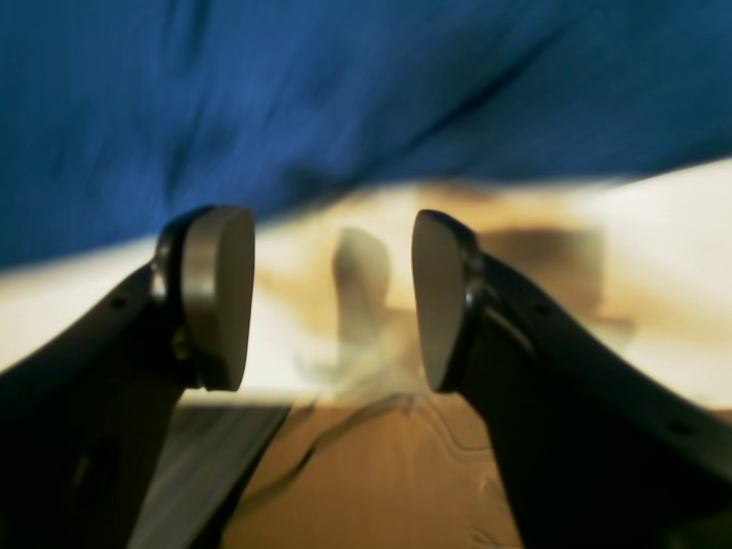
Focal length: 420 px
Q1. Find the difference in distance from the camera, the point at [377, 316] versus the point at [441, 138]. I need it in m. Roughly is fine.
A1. ~0.03 meters.

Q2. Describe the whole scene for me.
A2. Two dark gripper fingers reach in from the bottom corners, held apart with nothing clearly between them. Beyond them is a pale surface with soft shadows, and a blue cloth lies across the top. A blurry brown area with a thin cord-like line shows at the bottom.

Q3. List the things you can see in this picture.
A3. Two gripper fingers, blue cloth, a pale surface, a brown area and a thin cord-like line.

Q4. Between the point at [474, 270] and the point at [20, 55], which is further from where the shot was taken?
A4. The point at [20, 55].

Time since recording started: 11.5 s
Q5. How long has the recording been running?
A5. The recording has been running for 11.5 seconds.

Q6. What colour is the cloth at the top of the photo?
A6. Dark blue.

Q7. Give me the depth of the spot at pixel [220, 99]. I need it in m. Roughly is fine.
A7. ~0.18 meters.

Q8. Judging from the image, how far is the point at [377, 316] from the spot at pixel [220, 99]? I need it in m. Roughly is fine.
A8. ~0.12 meters.

